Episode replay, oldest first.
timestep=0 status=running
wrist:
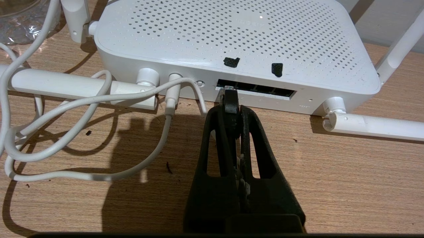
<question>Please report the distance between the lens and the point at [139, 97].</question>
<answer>The point at [139, 97] sits about 12.5 cm away.</answer>
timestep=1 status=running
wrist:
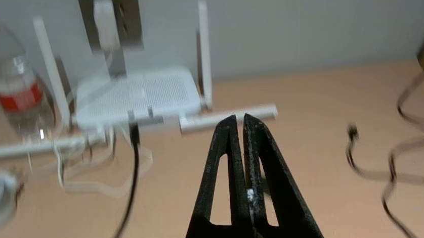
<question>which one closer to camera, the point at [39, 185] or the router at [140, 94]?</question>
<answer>The point at [39, 185] is the nearer one.</answer>
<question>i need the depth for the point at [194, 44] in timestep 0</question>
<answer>14.4 cm from the camera.</answer>
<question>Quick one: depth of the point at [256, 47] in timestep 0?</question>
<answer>The depth is 15.4 cm.</answer>
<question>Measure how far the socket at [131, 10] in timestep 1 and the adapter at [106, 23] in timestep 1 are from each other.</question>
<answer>Around 6.5 cm, point to point.</answer>
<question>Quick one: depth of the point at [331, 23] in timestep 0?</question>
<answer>It's about 18.4 cm away.</answer>
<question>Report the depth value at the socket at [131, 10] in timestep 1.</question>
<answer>53.1 cm, roughly.</answer>
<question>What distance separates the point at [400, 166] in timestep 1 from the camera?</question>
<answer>The point at [400, 166] in timestep 1 sits about 51.5 cm away.</answer>
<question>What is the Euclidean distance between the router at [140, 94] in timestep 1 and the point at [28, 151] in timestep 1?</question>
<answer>It's about 20.0 cm.</answer>
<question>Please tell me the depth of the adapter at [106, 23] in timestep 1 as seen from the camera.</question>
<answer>Depth: 48.1 cm.</answer>
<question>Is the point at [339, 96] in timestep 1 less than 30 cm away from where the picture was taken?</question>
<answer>No</answer>
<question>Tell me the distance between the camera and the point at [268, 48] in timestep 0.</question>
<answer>15.6 cm or so.</answer>
